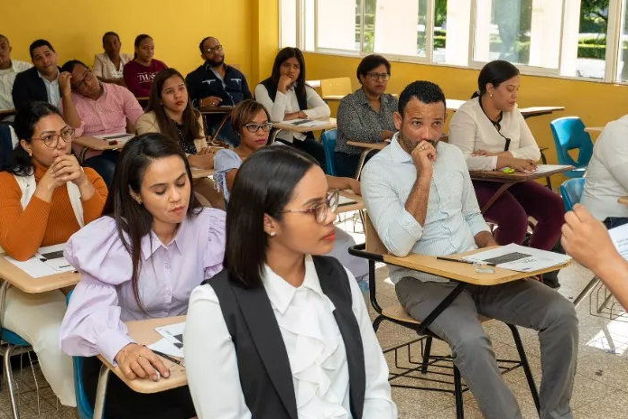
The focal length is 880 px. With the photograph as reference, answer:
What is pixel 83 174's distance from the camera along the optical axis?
3.31m

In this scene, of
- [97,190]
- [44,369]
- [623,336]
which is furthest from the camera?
[623,336]

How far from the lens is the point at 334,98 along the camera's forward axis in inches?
355

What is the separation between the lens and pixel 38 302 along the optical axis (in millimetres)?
3122

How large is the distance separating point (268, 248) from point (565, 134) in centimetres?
397

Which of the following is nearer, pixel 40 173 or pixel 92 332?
pixel 92 332

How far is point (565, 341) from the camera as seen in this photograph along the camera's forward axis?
322 centimetres

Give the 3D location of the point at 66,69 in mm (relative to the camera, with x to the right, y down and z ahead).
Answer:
(-2319, -1314, 8160)

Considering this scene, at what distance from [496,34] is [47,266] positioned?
610 centimetres

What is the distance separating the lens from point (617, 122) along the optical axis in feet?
14.3

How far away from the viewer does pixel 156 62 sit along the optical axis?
29.3ft

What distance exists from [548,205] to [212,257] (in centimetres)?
286

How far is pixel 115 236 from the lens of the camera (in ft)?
8.48

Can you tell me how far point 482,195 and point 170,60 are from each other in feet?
19.1

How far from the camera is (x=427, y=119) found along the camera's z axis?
3.49m

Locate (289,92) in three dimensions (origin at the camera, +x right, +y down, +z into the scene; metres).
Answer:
(-0.20, -0.94, 7.03)

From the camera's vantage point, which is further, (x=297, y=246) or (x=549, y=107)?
(x=549, y=107)

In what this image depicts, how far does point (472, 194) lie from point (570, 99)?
4.18 m

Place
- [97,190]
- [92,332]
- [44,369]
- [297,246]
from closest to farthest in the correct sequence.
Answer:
1. [297,246]
2. [92,332]
3. [44,369]
4. [97,190]

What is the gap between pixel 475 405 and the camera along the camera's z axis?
12.1 feet

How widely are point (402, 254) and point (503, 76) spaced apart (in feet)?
7.23

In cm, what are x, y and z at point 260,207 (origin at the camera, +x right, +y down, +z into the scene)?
(-12, -1, 196)

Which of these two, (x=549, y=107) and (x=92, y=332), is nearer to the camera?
(x=92, y=332)
